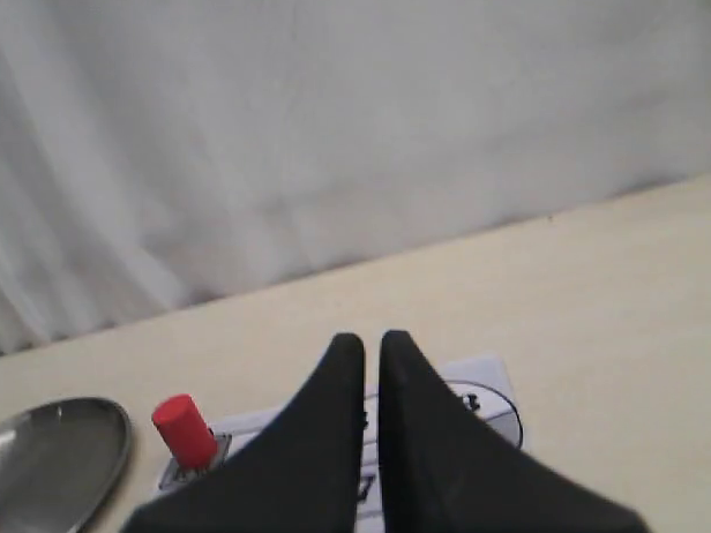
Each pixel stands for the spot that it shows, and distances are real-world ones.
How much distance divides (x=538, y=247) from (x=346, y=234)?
232 mm

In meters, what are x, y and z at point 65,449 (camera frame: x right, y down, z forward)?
(-0.278, 0.175, 0.557)

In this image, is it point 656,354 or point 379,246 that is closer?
point 656,354

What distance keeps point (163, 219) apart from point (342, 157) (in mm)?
242

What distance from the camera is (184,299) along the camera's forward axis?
773 millimetres

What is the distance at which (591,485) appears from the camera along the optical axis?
14.04 inches

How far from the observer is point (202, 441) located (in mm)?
478

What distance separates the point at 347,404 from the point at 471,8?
0.592 meters

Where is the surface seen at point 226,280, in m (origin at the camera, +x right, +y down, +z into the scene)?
(-0.171, 0.019, 0.758)

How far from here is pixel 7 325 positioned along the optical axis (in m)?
0.794

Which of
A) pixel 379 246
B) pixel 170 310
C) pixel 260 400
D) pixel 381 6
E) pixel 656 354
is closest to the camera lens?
pixel 656 354

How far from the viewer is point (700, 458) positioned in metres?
0.350

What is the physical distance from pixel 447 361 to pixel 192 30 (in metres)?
0.435

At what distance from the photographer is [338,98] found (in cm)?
63.8

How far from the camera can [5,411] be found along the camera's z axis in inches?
26.38

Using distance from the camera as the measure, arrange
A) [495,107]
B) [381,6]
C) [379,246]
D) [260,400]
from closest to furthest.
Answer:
[260,400]
[381,6]
[495,107]
[379,246]

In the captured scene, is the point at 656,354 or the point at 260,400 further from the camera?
the point at 260,400

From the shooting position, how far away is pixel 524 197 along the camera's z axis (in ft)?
2.259

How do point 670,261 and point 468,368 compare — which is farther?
point 670,261

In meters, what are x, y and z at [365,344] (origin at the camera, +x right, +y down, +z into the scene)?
(0.010, 0.077, 0.566)

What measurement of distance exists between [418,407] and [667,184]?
2.297 feet

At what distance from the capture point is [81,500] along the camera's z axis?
48.3 centimetres

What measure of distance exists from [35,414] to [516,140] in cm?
60.6
